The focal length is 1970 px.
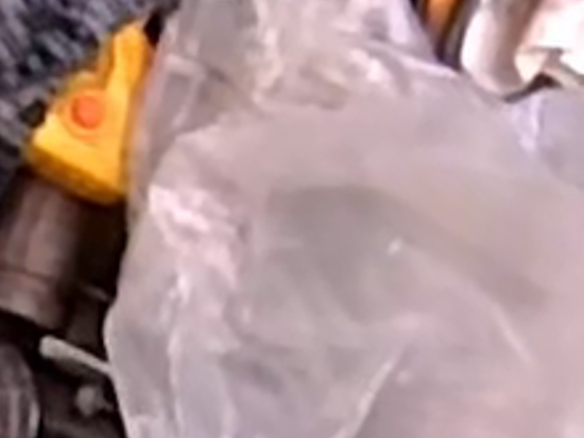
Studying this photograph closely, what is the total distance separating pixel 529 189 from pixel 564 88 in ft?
0.181

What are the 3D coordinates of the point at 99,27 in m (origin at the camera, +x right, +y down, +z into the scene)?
(-0.057, -0.057, 0.598)

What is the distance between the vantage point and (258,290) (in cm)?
61.4

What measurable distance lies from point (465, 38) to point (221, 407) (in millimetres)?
148

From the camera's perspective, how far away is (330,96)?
0.621 meters

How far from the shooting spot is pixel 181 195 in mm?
598

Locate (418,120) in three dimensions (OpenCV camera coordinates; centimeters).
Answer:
(3.8, -3.0, 60.1)

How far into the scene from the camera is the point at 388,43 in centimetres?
62.7

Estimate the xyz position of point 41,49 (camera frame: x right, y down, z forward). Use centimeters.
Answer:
(-7.6, -5.1, 60.7)

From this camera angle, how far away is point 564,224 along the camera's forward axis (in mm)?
577

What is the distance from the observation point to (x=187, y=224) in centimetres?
60.2

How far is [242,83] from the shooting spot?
626 millimetres

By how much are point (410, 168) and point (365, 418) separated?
0.077 metres

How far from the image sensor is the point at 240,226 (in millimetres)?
612

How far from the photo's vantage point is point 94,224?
2.136 ft

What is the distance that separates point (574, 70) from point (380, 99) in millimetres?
65
